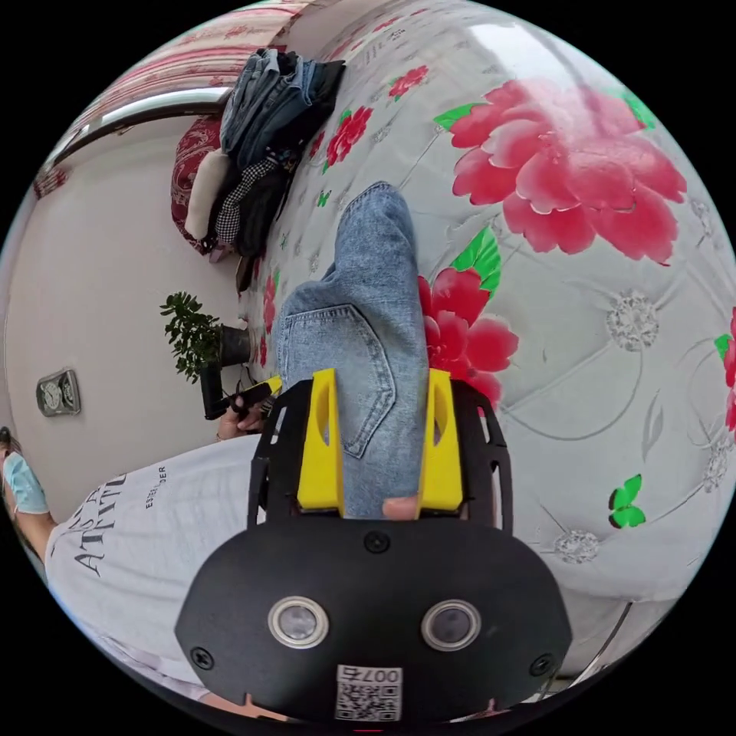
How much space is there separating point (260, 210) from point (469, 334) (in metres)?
0.93

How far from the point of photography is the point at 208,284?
4.416 ft

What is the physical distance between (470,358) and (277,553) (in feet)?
0.53

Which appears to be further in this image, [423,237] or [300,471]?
[423,237]

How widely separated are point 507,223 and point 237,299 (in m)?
1.90

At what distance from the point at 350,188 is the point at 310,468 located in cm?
40.8

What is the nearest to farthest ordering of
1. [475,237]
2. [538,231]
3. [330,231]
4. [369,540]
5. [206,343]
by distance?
[369,540]
[538,231]
[475,237]
[330,231]
[206,343]

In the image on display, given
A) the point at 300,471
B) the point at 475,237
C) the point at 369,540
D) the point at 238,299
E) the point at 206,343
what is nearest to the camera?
the point at 369,540

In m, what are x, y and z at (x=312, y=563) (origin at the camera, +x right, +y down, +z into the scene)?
(-0.014, 0.045, 0.039)

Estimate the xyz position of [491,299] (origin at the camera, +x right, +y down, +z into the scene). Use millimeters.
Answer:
(86, -54, 134)

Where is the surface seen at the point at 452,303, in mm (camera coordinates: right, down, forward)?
(65, -57, 159)

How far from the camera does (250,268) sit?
106.9cm

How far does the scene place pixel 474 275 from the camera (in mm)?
141

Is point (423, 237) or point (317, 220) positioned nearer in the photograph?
point (423, 237)

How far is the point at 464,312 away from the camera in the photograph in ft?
0.50

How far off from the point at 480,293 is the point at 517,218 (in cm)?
6.4

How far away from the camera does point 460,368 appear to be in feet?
0.53

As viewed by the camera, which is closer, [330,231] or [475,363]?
[475,363]

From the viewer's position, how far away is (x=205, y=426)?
132.1 centimetres

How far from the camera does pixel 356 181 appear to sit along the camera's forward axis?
0.27 metres

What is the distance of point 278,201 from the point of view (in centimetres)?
61.9

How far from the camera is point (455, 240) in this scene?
0.15 metres

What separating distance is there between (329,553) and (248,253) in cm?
111.0
